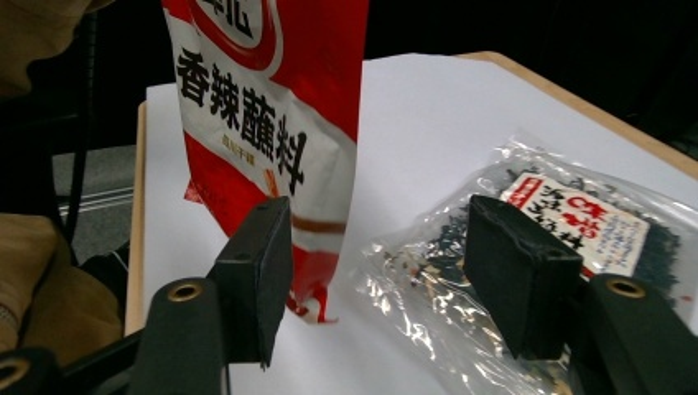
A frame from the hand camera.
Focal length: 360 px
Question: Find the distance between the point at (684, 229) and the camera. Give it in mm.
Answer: Depth: 286 millimeters.

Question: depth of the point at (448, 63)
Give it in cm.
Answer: Its depth is about 55.2 centimeters.

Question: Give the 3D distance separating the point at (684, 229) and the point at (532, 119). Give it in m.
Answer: Approximately 0.196 meters.

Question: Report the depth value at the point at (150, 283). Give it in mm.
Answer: 251 millimeters from the camera.

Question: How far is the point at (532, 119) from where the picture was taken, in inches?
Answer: About 17.0 inches.

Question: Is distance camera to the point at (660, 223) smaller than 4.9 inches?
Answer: No.

